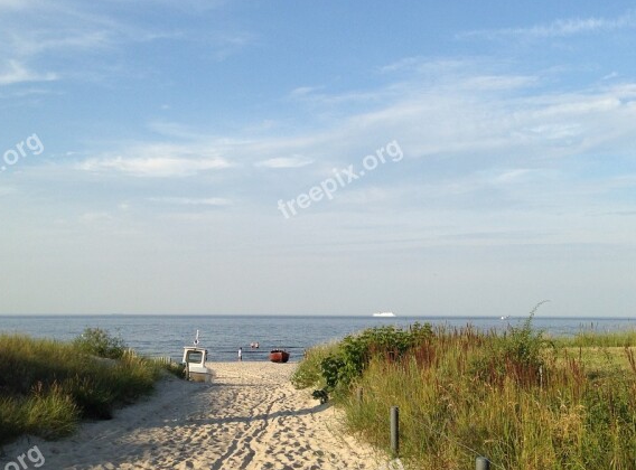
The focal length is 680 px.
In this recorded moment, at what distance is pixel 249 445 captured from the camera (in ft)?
38.6

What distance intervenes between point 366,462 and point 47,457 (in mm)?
4531

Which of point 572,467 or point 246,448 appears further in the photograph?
point 246,448

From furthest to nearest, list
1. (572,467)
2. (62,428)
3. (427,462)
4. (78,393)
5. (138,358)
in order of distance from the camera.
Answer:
(138,358) → (78,393) → (62,428) → (427,462) → (572,467)

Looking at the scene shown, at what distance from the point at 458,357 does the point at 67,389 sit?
7427 mm

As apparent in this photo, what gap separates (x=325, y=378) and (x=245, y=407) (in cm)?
207

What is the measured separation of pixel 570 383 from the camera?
7553mm

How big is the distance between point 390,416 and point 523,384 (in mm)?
2178

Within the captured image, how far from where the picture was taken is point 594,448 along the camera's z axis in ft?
19.1

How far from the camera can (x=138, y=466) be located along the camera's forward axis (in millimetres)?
9881

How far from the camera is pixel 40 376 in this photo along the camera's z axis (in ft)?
45.0

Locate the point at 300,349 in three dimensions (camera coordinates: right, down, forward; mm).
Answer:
(-1426, 9851, 58907)

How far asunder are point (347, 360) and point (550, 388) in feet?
27.3

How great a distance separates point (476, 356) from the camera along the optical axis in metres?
10.5

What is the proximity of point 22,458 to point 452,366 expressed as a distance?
616 cm

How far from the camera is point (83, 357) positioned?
17.2m

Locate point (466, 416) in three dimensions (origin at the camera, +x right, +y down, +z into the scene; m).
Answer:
(1.79, 2.19, 8.15)

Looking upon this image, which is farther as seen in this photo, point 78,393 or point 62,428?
point 78,393

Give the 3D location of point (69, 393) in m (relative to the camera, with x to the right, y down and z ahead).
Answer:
(-4.66, 3.00, 13.35)

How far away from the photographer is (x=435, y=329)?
1582cm

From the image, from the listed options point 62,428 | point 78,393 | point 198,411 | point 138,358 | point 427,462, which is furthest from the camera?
point 138,358

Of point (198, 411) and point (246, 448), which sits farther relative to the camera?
point (198, 411)

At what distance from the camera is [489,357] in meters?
10.3
